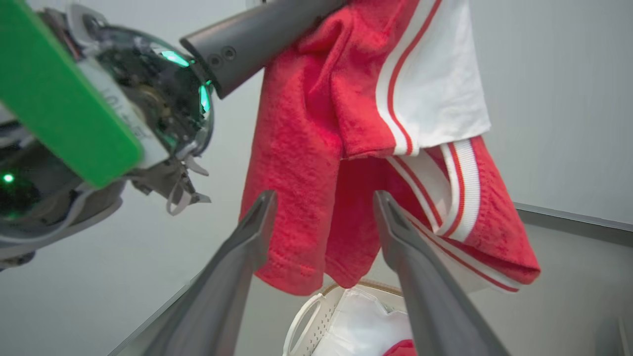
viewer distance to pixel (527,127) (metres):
0.505
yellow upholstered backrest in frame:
No
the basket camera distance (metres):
0.457
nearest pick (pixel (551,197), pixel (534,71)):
pixel (534,71)
